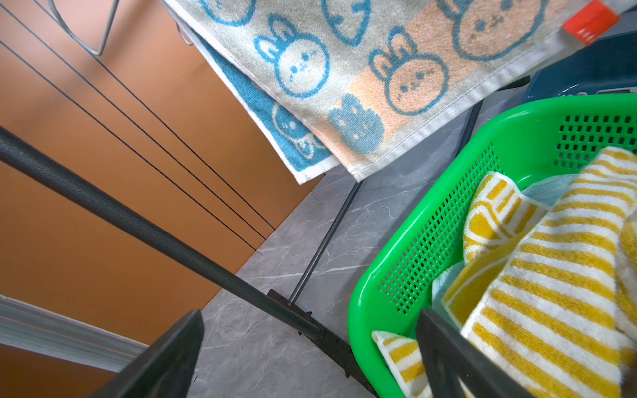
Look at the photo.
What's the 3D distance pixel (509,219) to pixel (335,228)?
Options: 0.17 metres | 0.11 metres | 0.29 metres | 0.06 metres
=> 0.29 metres
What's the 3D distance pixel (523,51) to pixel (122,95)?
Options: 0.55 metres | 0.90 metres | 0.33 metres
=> 0.55 metres
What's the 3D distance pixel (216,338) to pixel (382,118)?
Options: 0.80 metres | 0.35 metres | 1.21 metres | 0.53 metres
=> 0.53 metres
